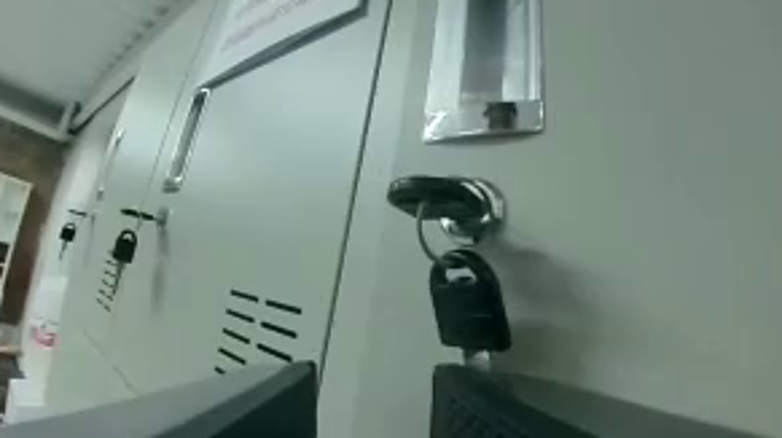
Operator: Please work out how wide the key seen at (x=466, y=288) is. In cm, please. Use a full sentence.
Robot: The real width of the key seen at (x=466, y=288) is roughly 2 cm.
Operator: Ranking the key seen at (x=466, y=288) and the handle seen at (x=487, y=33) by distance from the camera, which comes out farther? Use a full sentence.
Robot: For the key seen at (x=466, y=288) versus the handle seen at (x=487, y=33), the deeper object is the handle.
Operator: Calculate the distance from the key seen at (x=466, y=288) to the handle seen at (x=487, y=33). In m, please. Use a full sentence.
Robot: distance from the key seen at (x=466, y=288) to the handle seen at (x=487, y=33) is roughly 0.10 m
